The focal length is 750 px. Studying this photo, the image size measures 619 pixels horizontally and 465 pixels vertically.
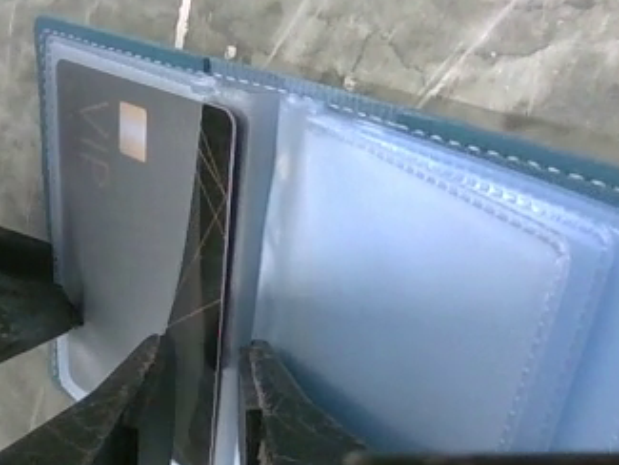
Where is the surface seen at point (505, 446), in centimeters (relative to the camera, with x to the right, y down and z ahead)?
(2.8, 3.1, 11.2)

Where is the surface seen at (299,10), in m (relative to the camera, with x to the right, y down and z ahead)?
(-0.002, -0.039, 0.133)

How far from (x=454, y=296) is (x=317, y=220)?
0.029 m

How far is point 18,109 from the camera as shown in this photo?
20.0 centimetres

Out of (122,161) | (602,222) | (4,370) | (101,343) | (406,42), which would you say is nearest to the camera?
(602,222)

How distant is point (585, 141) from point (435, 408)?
0.046 m

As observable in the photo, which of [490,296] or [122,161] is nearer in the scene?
[490,296]

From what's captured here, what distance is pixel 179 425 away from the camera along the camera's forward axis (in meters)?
0.166

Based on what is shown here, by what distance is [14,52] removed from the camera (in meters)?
0.197

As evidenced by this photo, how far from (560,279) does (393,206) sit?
2.8cm

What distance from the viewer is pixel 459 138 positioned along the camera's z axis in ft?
0.386

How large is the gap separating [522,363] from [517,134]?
3.3cm

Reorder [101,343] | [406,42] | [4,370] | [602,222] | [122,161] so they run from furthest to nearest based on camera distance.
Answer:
[4,370] → [101,343] → [122,161] → [406,42] → [602,222]

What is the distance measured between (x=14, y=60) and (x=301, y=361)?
0.120 metres

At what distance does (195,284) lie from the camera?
0.493 feet

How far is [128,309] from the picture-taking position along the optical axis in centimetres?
17.0

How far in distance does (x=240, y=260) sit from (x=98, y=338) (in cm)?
6.1

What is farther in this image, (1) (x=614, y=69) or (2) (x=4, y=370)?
(2) (x=4, y=370)

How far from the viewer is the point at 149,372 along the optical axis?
12.2 cm

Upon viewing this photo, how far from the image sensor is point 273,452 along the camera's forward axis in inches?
3.45

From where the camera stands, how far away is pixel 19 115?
20.0cm

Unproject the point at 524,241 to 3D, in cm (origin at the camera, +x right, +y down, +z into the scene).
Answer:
(2.9, 0.1, 10.4)

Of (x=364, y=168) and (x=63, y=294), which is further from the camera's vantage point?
(x=63, y=294)
